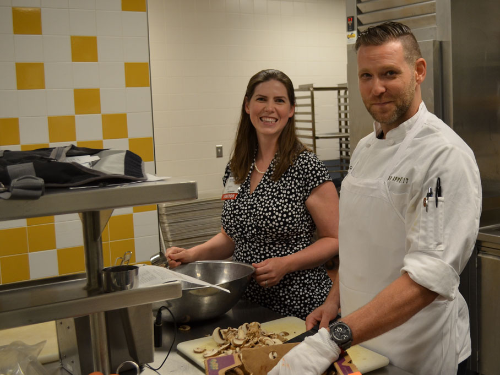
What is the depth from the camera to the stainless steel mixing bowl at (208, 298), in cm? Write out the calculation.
Opposite edges: (152, 305), (242, 296)
Actual size parallel to the image plane ≈ 29.6 cm
Apparent size = √((242 − 152)² + (305 − 296)²) = 90 px
Focal length ≈ 570 px
Depth = focal length × actual size ÷ apparent size = 570 × 29.6 ÷ 90 = 187.5 cm
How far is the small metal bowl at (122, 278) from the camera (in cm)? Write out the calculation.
Opposite edges: (102, 278), (138, 278)
Actual size parallel to the image plane ≈ 8.2 cm
Apparent size = 138 − 102 = 36 px
Depth = focal length × actual size ÷ apparent size = 570 × 8.2 ÷ 36 = 129.8 cm
